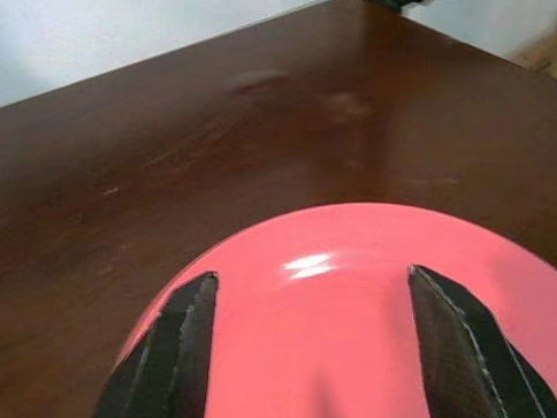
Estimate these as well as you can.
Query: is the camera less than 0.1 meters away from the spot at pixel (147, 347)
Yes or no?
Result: Yes.
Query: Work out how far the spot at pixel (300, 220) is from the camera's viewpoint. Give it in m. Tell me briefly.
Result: Somewhere near 0.253 meters.
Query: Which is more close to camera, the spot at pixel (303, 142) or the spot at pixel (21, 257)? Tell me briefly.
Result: The spot at pixel (21, 257), by the look of it.
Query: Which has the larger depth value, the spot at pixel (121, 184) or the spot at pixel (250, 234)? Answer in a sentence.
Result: That's the spot at pixel (121, 184).
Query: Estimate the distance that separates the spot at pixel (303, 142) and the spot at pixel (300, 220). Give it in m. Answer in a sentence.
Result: My estimate is 0.093 meters.
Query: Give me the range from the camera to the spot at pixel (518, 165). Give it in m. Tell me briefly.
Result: 0.286 meters, roughly.
